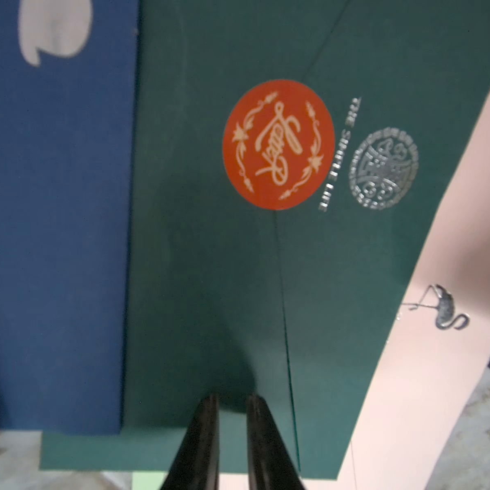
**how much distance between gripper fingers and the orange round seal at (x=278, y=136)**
Around 83 mm.

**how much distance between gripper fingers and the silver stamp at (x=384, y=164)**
Around 88 mm.

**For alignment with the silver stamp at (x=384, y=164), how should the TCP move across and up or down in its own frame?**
Right by 44 mm and up by 73 mm.

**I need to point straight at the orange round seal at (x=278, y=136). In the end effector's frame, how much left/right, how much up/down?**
Right by 12 mm and up by 81 mm.

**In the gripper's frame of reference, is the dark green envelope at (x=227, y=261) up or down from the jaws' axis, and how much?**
Up by 49 mm.

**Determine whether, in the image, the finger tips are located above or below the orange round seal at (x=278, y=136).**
Below.

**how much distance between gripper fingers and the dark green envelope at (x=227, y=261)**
Around 50 mm.

